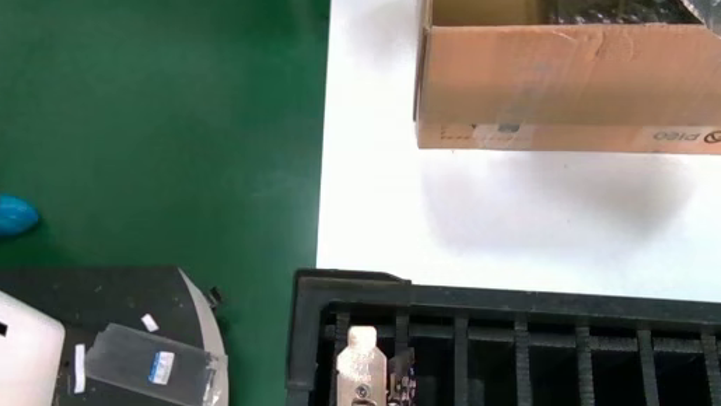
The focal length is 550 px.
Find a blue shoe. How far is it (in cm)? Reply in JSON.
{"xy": [13, 217], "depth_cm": 131.8}
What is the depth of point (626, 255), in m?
0.508
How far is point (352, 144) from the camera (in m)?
0.576
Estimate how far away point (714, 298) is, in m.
0.486
